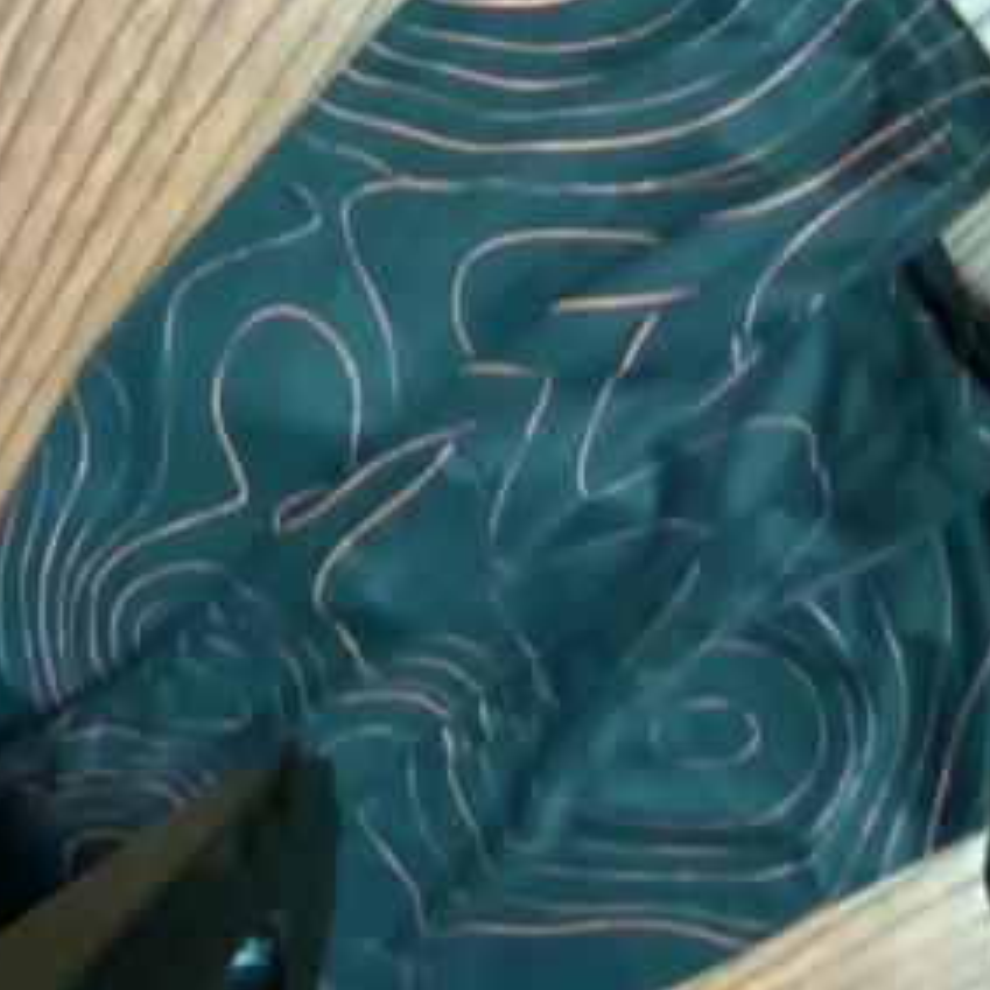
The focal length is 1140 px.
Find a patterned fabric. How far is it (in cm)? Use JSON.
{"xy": [568, 498], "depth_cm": 27.7}
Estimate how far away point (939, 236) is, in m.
0.241
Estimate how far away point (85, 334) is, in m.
0.312
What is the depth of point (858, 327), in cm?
23.6
